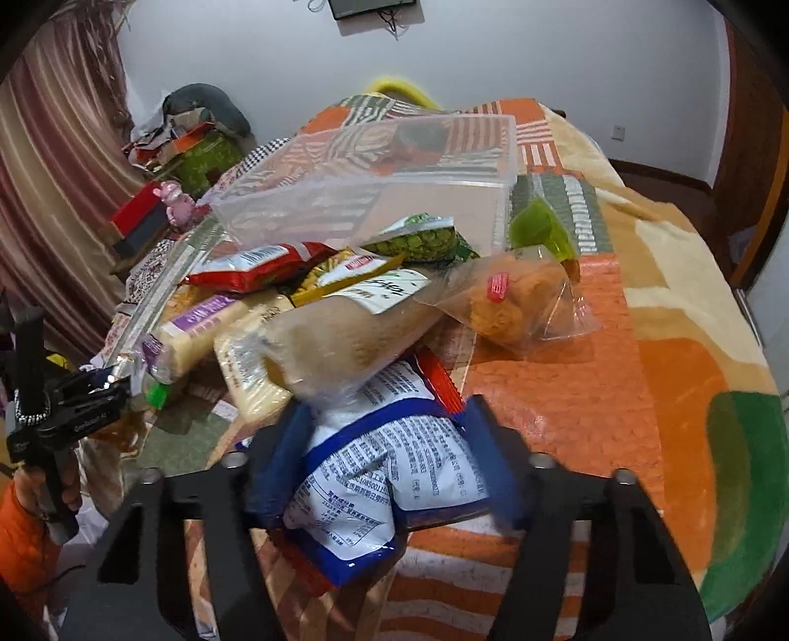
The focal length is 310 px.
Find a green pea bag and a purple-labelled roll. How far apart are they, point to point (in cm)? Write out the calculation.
Green pea bag: pixel (419, 242), depth ~ 16.1 cm
Purple-labelled roll: pixel (197, 327), depth ~ 15.5 cm
Difference in the image plane ~ 13.7 cm
Depth difference = 16.1 - 15.5 = 0.6 cm
Straight-line distance = sqrt(difference in the image plane**2 + depth difference**2) = sqrt(13.7**2 + 0.6**2) = 13.7 cm
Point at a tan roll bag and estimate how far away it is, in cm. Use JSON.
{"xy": [344, 330], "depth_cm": 10.9}
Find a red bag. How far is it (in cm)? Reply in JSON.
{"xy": [257, 266], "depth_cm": 17.6}
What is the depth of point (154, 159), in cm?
117.5
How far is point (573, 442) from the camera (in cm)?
10.6
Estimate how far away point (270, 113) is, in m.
1.35
